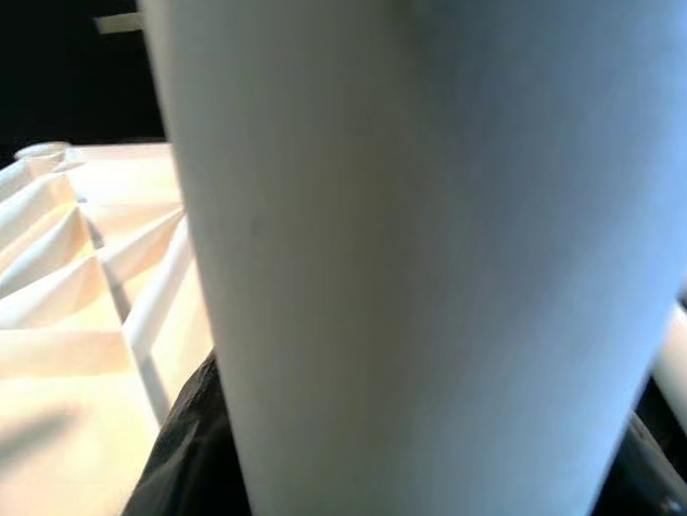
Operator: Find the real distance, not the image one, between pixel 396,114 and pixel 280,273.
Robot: 0.9 in.
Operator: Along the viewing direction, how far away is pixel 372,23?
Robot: 1.7 in.
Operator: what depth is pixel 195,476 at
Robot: 2.2 in.
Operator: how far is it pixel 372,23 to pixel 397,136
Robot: 0.4 in.
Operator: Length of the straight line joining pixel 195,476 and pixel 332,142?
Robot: 1.8 in.
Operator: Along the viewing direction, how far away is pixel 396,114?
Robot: 1.8 in.
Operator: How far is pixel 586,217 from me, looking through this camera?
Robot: 1.9 in.
